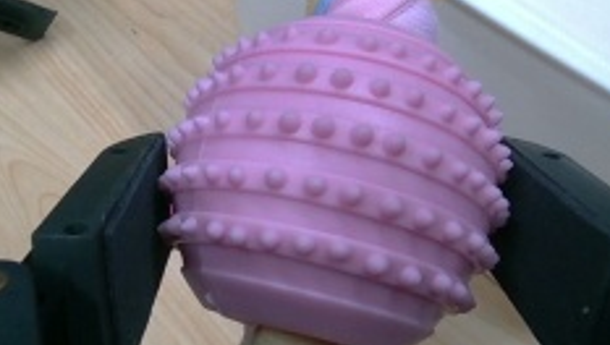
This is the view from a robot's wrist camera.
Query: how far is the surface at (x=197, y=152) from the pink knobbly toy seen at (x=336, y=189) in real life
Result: Approximately 2.3 centimetres.
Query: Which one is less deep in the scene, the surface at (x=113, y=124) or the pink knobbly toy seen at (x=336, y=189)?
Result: the pink knobbly toy seen at (x=336, y=189)
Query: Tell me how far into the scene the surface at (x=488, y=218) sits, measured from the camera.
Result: The camera is 8.7 centimetres from the surface at (x=488, y=218).
